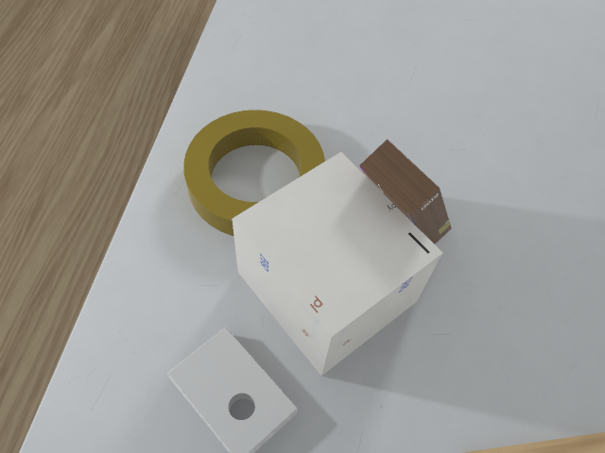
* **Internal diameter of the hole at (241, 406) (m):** 0.018
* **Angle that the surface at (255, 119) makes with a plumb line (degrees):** 90
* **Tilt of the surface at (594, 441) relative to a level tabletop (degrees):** 0
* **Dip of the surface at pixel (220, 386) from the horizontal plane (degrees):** 0
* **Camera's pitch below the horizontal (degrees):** 59
